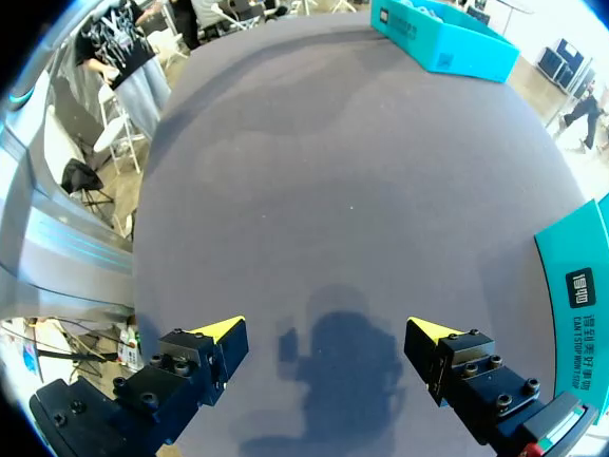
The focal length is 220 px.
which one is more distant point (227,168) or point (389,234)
point (227,168)
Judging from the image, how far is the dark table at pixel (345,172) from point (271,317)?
20.3 centimetres
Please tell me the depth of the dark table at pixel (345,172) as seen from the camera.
28.5 centimetres
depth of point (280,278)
25.0 centimetres
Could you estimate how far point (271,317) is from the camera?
23.5 centimetres
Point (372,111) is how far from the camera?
32.0 centimetres
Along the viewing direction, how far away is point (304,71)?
39.0 centimetres
